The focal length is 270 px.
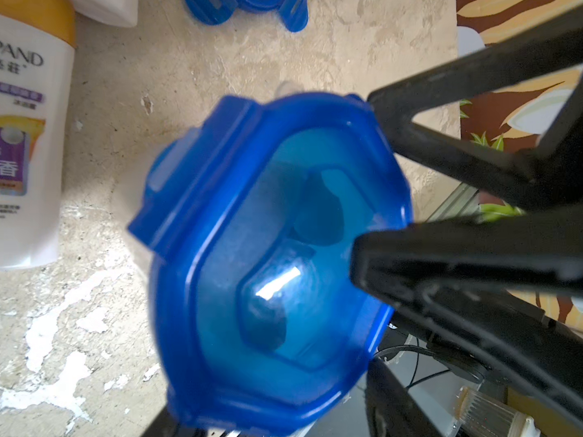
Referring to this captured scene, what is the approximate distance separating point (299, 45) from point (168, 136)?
5.17 inches

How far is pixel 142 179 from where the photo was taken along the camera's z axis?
0.567 feet

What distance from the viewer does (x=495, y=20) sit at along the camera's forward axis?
0.406 metres

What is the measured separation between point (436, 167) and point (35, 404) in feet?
0.784

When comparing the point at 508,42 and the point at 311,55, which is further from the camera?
the point at 311,55

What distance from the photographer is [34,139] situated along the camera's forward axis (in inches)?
4.80

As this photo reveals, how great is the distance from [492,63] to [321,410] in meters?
0.098

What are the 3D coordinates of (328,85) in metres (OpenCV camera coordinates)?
(0.034, -0.115, 0.257)

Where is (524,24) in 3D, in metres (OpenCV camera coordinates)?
(0.322, -0.251, 0.384)

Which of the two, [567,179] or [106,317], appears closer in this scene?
[567,179]

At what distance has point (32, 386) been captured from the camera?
155mm

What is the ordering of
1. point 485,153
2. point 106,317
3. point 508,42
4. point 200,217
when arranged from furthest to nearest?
point 106,317 > point 485,153 > point 508,42 > point 200,217

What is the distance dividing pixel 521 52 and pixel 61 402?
0.262m

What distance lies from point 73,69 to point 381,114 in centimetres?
16.1

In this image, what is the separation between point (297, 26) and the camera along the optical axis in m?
0.224

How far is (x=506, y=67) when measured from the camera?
73mm

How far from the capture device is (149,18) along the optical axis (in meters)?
0.163

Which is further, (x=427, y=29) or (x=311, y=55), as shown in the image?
(x=427, y=29)

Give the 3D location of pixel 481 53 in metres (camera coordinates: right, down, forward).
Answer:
(0.051, -0.041, 0.075)

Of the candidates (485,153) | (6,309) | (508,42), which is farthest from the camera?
(6,309)

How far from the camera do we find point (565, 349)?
0.059 m

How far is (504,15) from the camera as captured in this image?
1.300 feet

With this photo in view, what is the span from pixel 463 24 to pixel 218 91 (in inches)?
17.77
